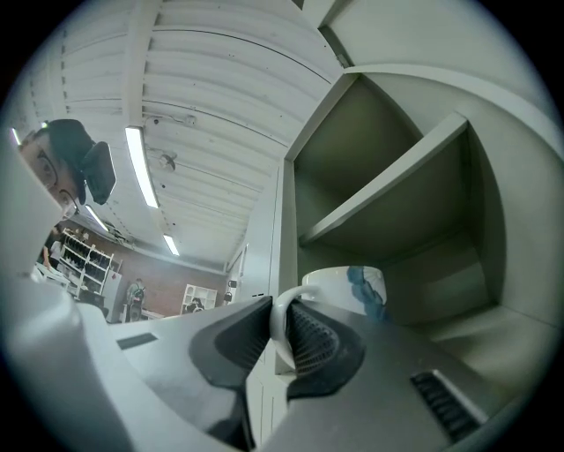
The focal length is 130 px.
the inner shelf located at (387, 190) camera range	11.8cm.
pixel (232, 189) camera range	176.2cm.
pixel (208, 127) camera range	105.3cm.
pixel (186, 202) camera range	195.1cm.
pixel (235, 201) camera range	197.0cm.
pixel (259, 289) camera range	21.7cm.
